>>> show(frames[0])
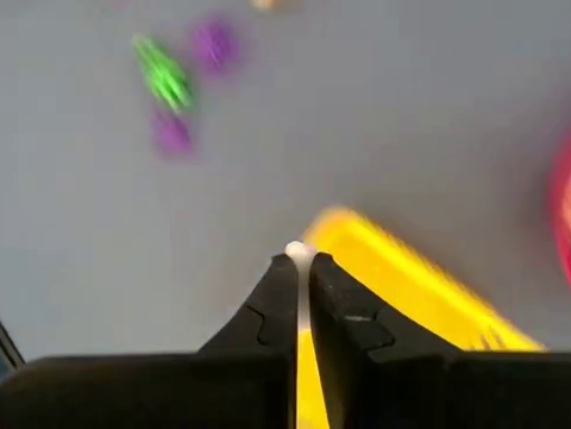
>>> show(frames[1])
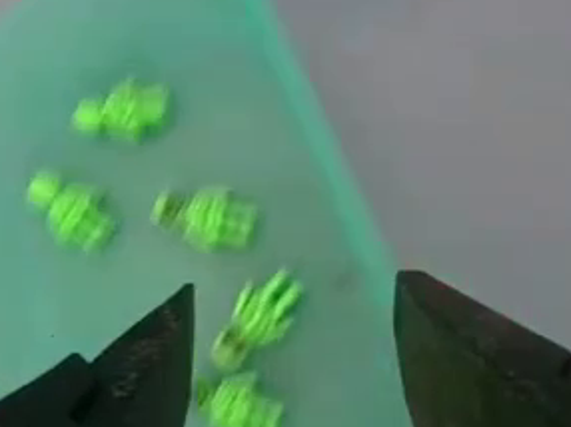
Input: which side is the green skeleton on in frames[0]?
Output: Left
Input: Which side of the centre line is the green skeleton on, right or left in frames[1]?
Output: Left
